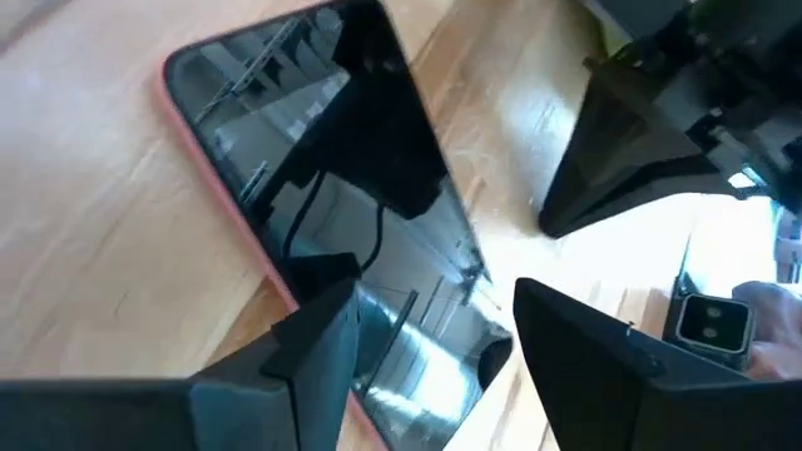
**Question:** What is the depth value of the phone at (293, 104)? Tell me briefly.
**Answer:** From the lens, the phone is about 0.117 m away.

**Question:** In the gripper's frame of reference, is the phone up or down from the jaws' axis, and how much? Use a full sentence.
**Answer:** The end-effector-frame vertical offset from the gripper line to the phone comes out to 0.049 m up.

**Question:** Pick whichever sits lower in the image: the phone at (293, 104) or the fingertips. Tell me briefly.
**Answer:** The fingertips are lower in the image.

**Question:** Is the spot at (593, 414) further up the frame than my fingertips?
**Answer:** No.

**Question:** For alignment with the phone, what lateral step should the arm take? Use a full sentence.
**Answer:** Seen from the wrist camera, the phone is offset from the fingertips by 0.042 m left.

